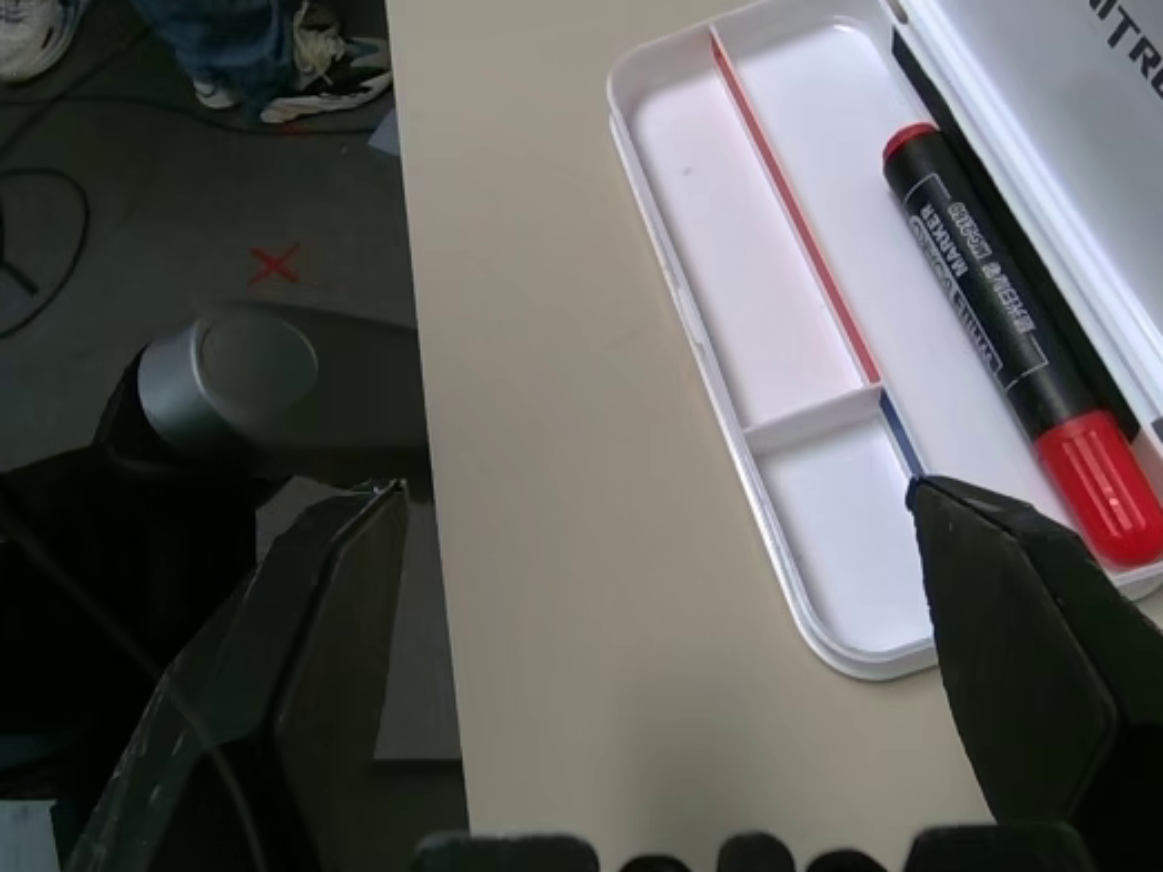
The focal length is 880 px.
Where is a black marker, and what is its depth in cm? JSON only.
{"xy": [995, 296], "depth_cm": 20.7}
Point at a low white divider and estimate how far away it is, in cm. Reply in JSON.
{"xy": [817, 414], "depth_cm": 21.1}
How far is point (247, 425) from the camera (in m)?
0.407
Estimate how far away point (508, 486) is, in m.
0.236
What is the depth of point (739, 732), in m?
0.197
